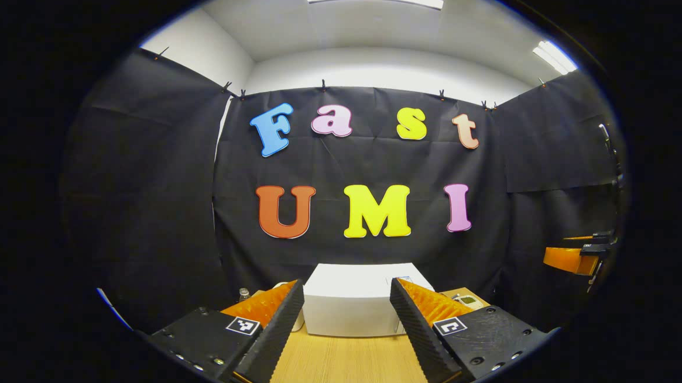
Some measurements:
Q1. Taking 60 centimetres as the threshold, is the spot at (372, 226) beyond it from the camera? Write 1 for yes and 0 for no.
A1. 1

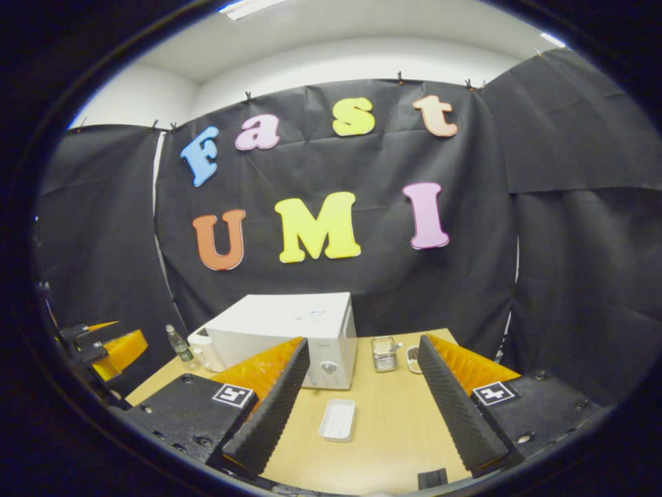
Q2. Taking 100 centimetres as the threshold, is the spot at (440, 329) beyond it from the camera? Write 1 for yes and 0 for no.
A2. 0

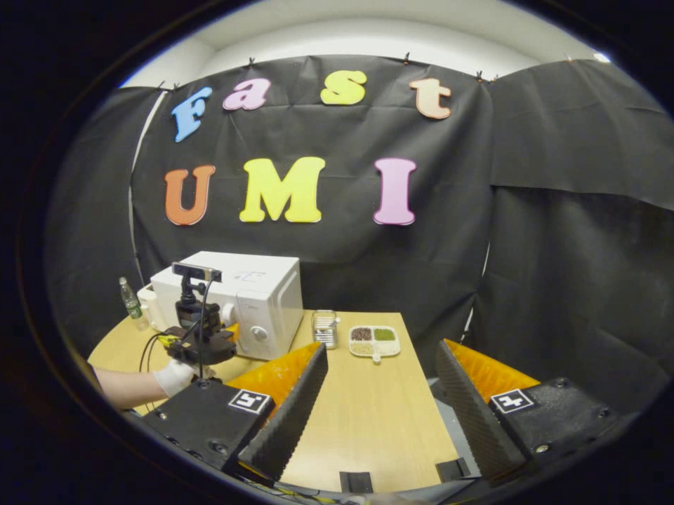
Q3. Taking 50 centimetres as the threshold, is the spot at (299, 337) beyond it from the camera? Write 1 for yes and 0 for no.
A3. 1

